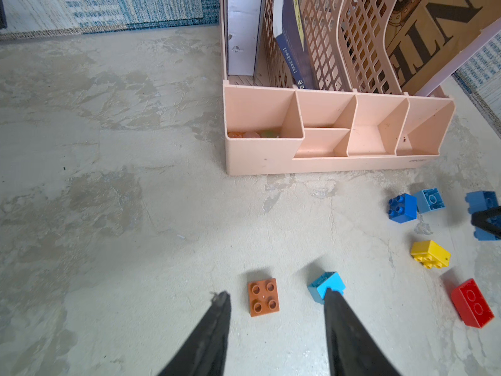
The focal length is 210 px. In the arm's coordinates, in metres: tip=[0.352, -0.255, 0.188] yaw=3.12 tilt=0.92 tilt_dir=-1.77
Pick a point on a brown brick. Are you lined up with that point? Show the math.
Brown brick: at (263, 297)
Spot straight below the gripper: (251, 293)
Offset right in the image ≈ 0.013 m
Offset up in the image ≈ -0.005 m
Image right, in the arm's axes = (cos(yaw), sin(yaw)) = (cos(3.12), sin(3.12)) = (-1.000, 0.022)
Image up, in the arm's axes = (-sin(yaw), cos(yaw)) = (-0.022, -1.000)
Move = offset right * image right + offset up * image up = 0.013 * (-1.000, 0.022) + (-0.005) * (-0.022, -1.000) = (-0.013, 0.005) m
Goal = tip + move = (0.352, -0.255) + (-0.013, 0.005) = (0.339, -0.250) m
Length of the move = sqrt((-0.013)^2 + 0.005^2) = 0.014 m
Lined up (within 0.02 m)? 0.014 < 0.02, so yes
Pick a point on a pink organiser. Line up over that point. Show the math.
Pink organiser: at (316, 165)
Spot straight below the gripper: (251, 293)
Offset right in the image ≈ 0.078 m
Offset up in the image ≈ 0.145 m
Image right, in the arm's axes = (cos(yaw), sin(yaw)) = (cos(3.12), sin(3.12)) = (-1.000, 0.022)
Image up, in the arm's axes = (-sin(yaw), cos(yaw)) = (-0.022, -1.000)
Move = offset right * image right + offset up * image up = 0.078 * (-1.000, 0.022) + 0.145 * (-0.022, -1.000) = (-0.081, -0.143) m
Goal = tip + move = (0.352, -0.255) + (-0.081, -0.143) = (0.271, -0.398) m
Length of the move = sqrt((-0.081)^2 + (-0.143)^2) = 0.164 m
Lined up before moving (within 0.02 m)? 0.164 >= 0.02, so no
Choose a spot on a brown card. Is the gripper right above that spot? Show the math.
Brown card: at (440, 39)
Spot straight below the gripper: (251, 293)
Offset right in the image ≈ 0.210 m
Offset up in the image ≈ 0.271 m
Image right, in the arm's axes = (cos(yaw), sin(yaw)) = (cos(3.12), sin(3.12)) = (-1.000, 0.022)
Image up, in the arm's axes = (-sin(yaw), cos(yaw)) = (-0.022, -1.000)
Move = offset right * image right + offset up * image up = 0.210 * (-1.000, 0.022) + 0.271 * (-0.022, -1.000) = (-0.216, -0.266) m
Goal = tip + move = (0.352, -0.255) + (-0.216, -0.266) = (0.136, -0.521) m
Length of the move = sqrt((-0.216)^2 + (-0.266)^2) = 0.343 m
Lined up (within 0.02 m)? 0.343 >= 0.02, so no
